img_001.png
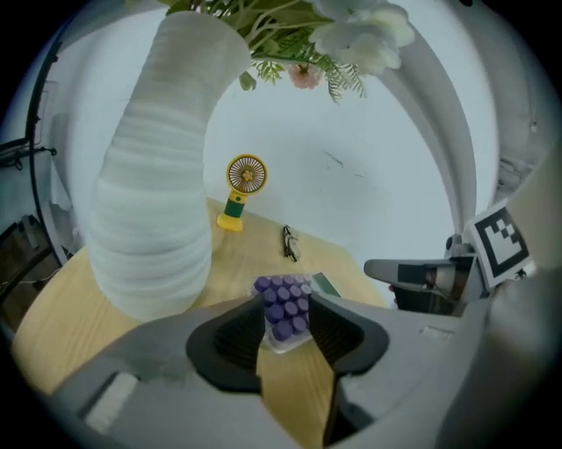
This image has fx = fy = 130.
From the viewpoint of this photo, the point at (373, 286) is 33.2 centimeters away.
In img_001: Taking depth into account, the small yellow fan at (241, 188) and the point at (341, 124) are 31.9 centimeters apart.
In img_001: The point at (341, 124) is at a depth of 29.2 centimeters.
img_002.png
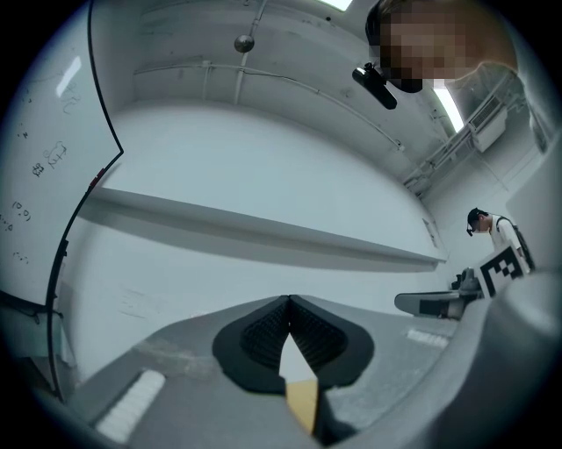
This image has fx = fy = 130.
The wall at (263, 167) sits 73.5 centimeters from the camera.
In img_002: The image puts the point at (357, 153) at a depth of 165.0 centimeters.
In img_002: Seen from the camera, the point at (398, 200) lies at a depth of 137.4 centimeters.
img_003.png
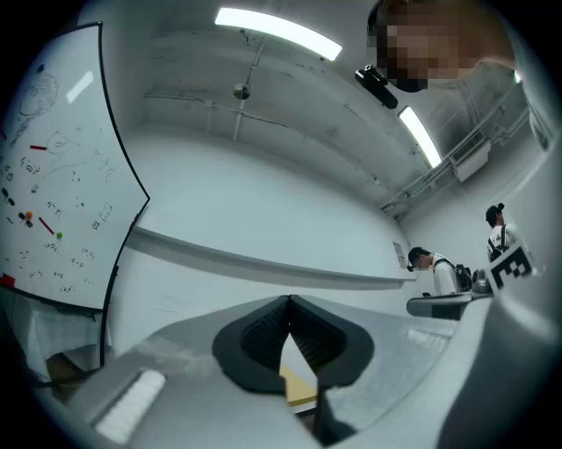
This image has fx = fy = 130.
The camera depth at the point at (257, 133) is 156.6 centimeters.
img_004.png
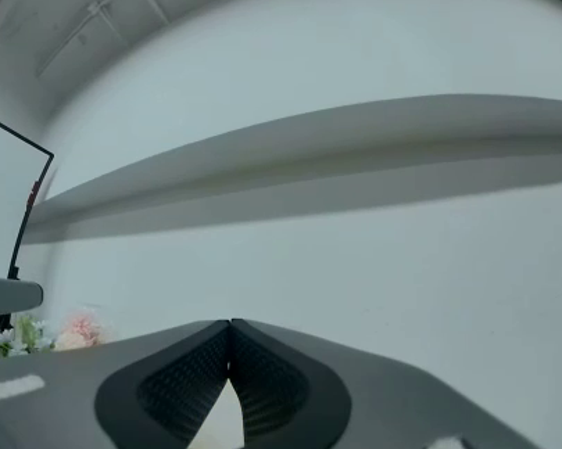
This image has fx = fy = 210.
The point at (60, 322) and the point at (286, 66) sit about 117.5 centimeters from each other.
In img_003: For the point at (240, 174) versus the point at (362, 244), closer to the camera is the point at (240, 174).
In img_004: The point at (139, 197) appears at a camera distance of 61.0 centimeters.
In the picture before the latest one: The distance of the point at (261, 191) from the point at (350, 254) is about 122.4 centimeters.
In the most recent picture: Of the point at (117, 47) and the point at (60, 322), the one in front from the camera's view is the point at (60, 322).
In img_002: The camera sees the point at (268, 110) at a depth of 131.1 centimeters.
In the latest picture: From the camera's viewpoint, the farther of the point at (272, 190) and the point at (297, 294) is the point at (272, 190).
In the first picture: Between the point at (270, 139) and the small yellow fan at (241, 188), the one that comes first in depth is the small yellow fan at (241, 188).
